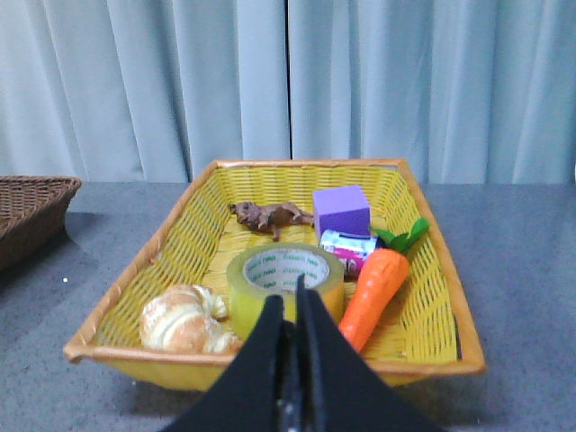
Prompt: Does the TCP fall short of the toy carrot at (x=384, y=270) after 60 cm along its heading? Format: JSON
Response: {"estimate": false}

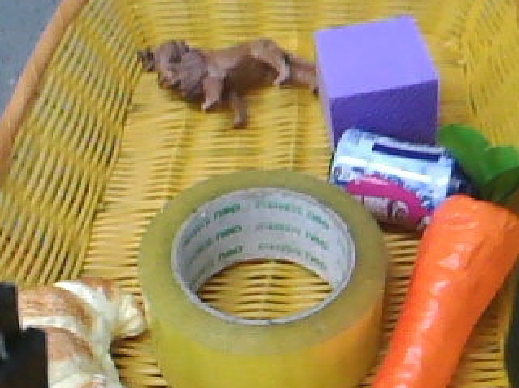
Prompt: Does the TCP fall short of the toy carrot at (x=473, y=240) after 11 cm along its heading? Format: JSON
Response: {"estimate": true}

